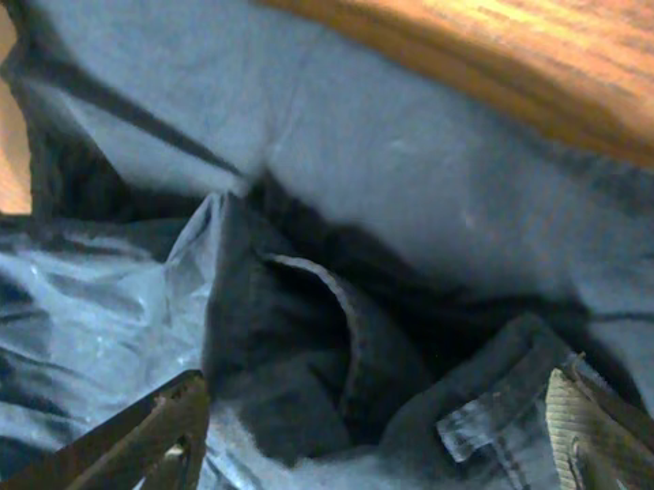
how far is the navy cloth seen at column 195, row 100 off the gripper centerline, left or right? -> 9.9 centimetres to the left
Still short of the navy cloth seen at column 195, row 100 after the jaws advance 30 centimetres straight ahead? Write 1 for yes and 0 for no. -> 0
